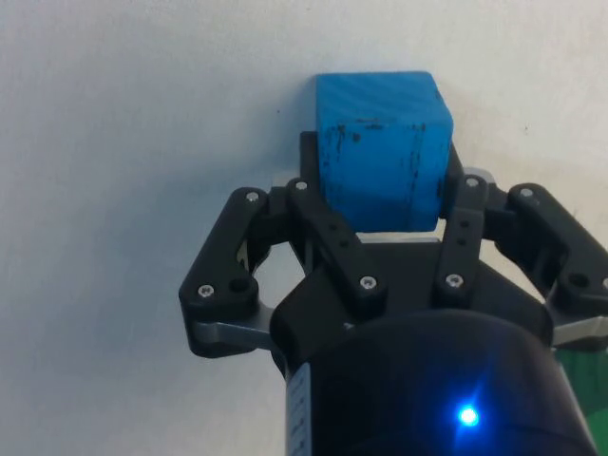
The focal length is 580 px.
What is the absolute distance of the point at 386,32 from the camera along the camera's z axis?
0.239 meters

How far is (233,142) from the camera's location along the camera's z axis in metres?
0.268

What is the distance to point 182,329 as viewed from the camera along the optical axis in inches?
13.35

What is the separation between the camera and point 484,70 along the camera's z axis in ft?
0.818

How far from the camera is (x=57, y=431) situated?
395mm

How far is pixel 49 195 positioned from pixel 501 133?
8.53 inches

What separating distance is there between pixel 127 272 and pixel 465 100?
0.633ft

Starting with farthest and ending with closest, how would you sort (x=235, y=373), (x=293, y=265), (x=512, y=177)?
(x=235, y=373)
(x=293, y=265)
(x=512, y=177)

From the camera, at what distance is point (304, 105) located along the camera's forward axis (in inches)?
10.12

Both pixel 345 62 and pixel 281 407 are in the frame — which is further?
pixel 281 407

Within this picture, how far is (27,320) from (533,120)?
0.290 meters

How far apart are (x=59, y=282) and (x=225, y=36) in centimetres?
16.7

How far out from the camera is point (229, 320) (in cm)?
15.2

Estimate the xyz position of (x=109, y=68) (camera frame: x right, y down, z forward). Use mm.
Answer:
(-83, -72, 247)

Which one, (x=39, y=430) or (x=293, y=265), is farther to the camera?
(x=39, y=430)

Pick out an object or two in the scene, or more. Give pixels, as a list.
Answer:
- blue cube (380,134)

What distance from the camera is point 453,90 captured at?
0.835 ft

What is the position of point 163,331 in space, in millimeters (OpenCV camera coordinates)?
(-83, 55, 340)
